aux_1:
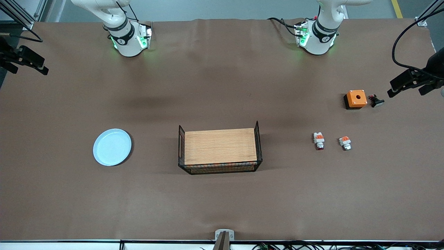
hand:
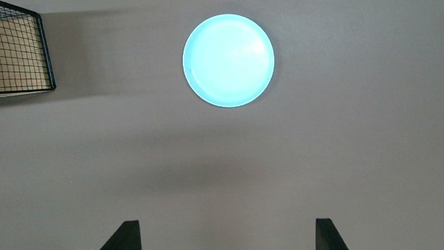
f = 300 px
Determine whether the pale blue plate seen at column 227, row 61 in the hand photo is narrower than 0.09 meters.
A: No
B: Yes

A

